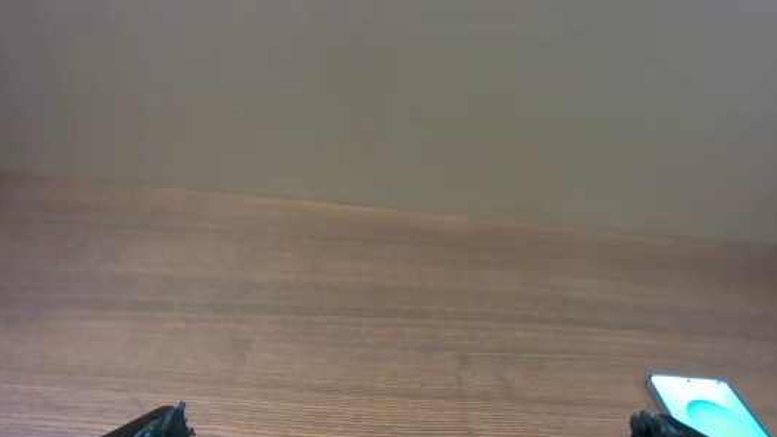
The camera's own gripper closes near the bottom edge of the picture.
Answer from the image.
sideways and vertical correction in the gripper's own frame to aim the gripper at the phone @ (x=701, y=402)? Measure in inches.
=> Move 8.6 inches right and 7.4 inches down.
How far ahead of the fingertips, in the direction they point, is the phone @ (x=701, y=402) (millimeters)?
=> 216 millimeters.
